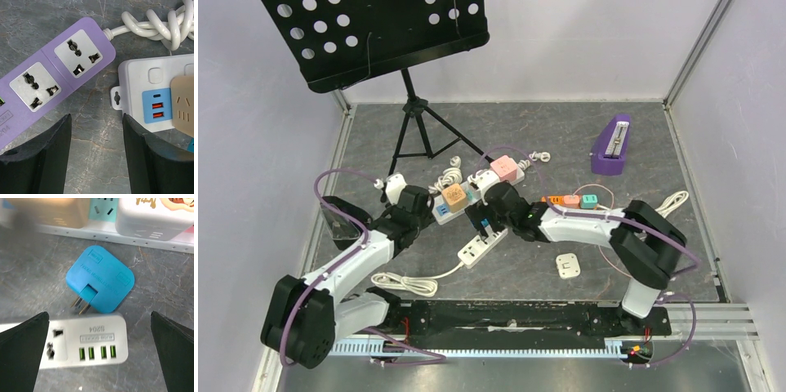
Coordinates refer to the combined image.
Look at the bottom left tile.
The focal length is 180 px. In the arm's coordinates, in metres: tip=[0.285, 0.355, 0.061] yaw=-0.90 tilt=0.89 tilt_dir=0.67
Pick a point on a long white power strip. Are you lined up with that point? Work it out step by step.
Long white power strip: pixel (172, 243)
Spot straight below the gripper: (100, 312)
Error right in the picture ≈ 0.072 m
Error up in the picture ≈ 0.068 m
Picture right, in the arm's axes = (cos(yaw), sin(yaw)) = (cos(-0.90), sin(-0.90)) = (0.622, -0.783)
Picture up, in the arm's axes = (-sin(yaw), cos(yaw)) = (0.783, 0.622)
Move = error right × picture right + error up × picture up = 0.072 × (0.622, -0.783) + 0.068 × (0.783, 0.622) = (0.098, -0.014) m
Goal = tip + move = (0.285, 0.355) + (0.098, -0.014) = (0.383, 0.341) m
Distance to move = √(0.098² + (-0.014)²) = 0.099 m
Lined up (within 0.02 m)? 0.099 ≥ 0.02, so no
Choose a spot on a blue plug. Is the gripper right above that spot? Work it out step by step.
Blue plug: pixel (102, 276)
Spot straight below the gripper: (100, 312)
Error right in the picture ≈ 0.003 m
Error up in the picture ≈ 0.037 m
Picture right, in the arm's axes = (cos(yaw), sin(yaw)) = (cos(-0.90), sin(-0.90)) = (0.622, -0.783)
Picture up, in the arm's axes = (-sin(yaw), cos(yaw)) = (0.783, 0.622)
Move = error right × picture right + error up × picture up = 0.003 × (0.622, -0.783) + 0.037 × (0.783, 0.622) = (0.031, 0.021) m
Goal = tip + move = (0.285, 0.355) + (0.031, 0.021) = (0.316, 0.376) m
Distance to move = √(0.031² + 0.021²) = 0.037 m
Lined up (within 0.02 m)? 0.037 ≥ 0.02, so no
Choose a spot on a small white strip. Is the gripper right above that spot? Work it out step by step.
Small white strip: pixel (92, 343)
Spot straight below the gripper: (100, 312)
Error right in the picture ≈ -0.008 m
Error up in the picture ≈ -0.031 m
Picture right, in the arm's axes = (cos(yaw), sin(yaw)) = (cos(-0.90), sin(-0.90)) = (0.622, -0.783)
Picture up, in the arm's axes = (-sin(yaw), cos(yaw)) = (0.783, 0.622)
Move = error right × picture right + error up × picture up = -0.008 × (0.622, -0.783) + (-0.031) × (0.783, 0.622) = (-0.029, -0.013) m
Goal = tip + move = (0.285, 0.355) + (-0.029, -0.013) = (0.256, 0.342) m
Distance to move = √((-0.029)² + (-0.013)²) = 0.032 m
Lined up (within 0.02 m)? 0.032 ≥ 0.02, so no
